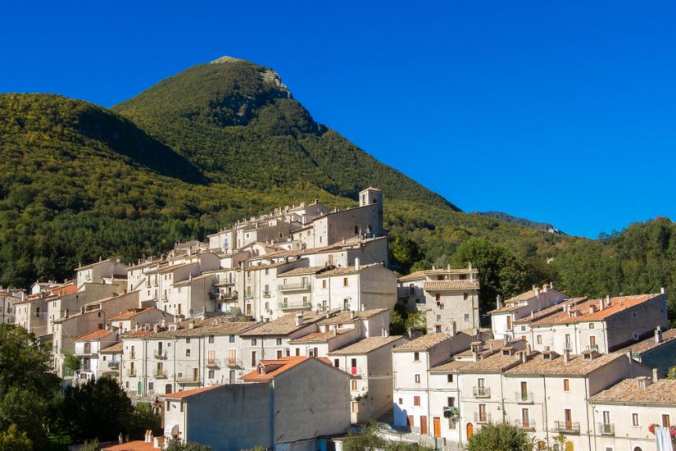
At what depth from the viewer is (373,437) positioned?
44878 millimetres

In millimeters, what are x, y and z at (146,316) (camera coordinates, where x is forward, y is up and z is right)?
(71250, -7508, -15883)

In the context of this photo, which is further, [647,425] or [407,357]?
[407,357]

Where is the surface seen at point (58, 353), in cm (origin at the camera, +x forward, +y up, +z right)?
(7516, -1118, -2433)

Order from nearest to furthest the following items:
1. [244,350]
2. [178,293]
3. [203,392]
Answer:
[203,392], [244,350], [178,293]

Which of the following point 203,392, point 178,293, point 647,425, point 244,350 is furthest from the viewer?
point 178,293

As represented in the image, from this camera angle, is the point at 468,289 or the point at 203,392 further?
the point at 468,289

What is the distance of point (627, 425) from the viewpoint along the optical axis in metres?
39.5

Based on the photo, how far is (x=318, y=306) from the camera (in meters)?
64.7

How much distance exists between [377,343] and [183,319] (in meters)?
25.0

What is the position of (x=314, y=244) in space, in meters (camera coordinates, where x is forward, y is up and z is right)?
(79.55, -1.80, -2.21)

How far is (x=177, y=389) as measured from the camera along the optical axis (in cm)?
6066

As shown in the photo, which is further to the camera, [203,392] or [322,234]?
[322,234]

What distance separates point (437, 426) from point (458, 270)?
1961 cm

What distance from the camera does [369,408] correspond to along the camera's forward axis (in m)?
51.8

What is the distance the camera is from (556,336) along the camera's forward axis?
52190mm

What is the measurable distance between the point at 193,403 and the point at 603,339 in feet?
76.6

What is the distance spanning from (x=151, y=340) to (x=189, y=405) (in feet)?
60.9

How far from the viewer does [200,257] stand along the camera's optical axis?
80.0 m

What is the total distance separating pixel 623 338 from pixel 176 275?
42.2m

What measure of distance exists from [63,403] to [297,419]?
17403 mm

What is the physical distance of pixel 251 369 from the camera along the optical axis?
57.0 meters

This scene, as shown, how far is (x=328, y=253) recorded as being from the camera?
68320mm
